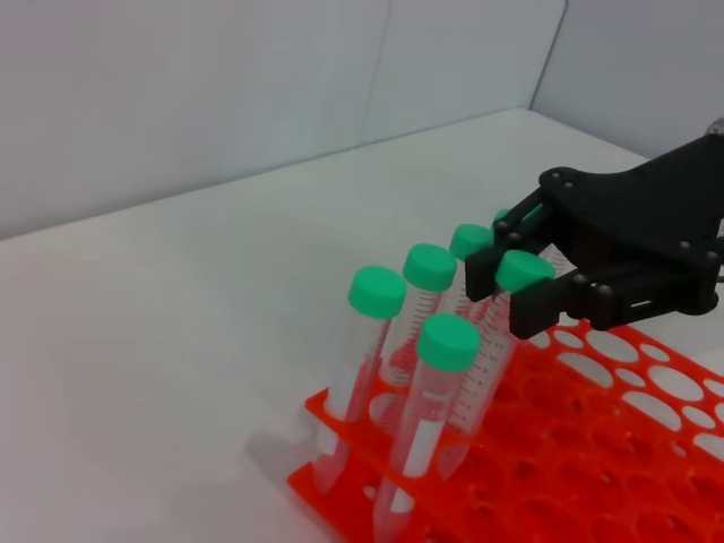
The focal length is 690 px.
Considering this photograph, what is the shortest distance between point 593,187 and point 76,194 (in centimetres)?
33.1

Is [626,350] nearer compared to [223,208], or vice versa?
[626,350]

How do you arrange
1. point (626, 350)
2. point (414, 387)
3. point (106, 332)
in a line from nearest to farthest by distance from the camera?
point (414, 387) → point (106, 332) → point (626, 350)

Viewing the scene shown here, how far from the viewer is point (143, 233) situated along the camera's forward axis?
1.511 ft

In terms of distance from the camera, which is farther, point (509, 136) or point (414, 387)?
point (509, 136)

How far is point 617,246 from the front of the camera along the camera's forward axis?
26.2cm

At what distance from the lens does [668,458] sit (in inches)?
13.05

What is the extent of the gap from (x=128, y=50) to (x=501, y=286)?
0.297 metres

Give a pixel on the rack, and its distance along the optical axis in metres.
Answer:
(611, 453), 0.321 metres

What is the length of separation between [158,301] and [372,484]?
17.3 centimetres

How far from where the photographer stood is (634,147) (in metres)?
0.918

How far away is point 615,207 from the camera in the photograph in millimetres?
274

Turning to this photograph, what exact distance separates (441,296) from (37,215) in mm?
290

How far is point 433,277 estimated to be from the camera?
275 mm

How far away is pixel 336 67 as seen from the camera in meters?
0.609

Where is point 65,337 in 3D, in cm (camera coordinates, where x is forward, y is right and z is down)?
(36.0, -14.9, 3.3)

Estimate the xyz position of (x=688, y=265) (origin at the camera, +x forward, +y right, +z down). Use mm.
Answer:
(246, 118, -3)

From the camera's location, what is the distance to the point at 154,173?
0.504 m
